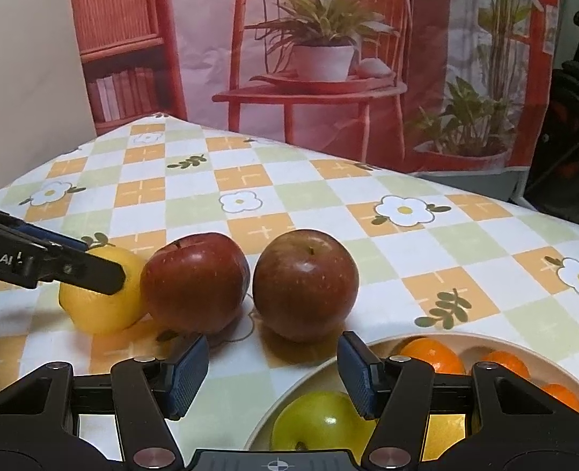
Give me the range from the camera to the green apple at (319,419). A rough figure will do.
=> I'd say 6 in.
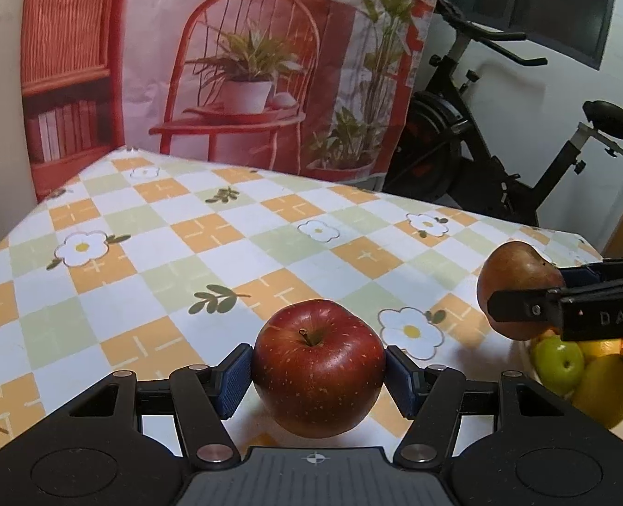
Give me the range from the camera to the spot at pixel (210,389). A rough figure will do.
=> I'd say 4 in.
